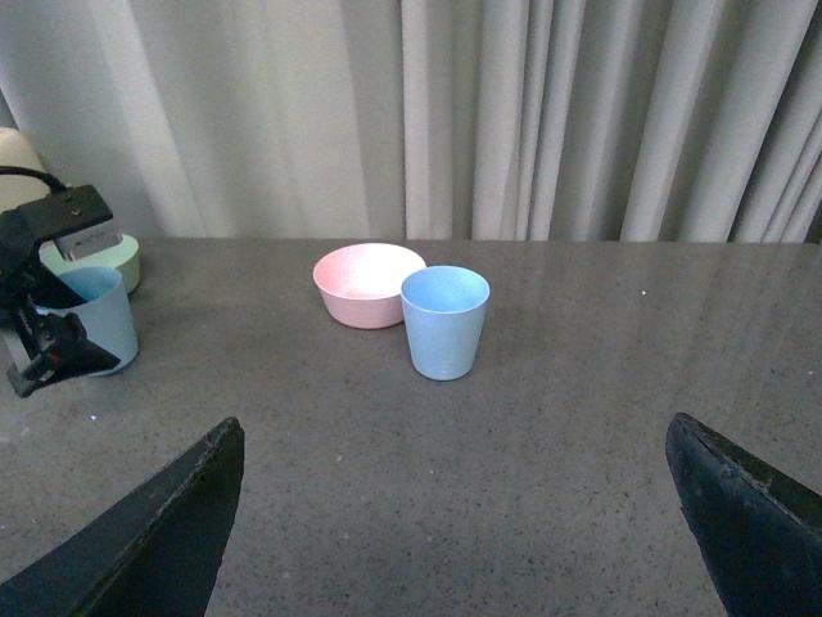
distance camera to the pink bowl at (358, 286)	60 cm.
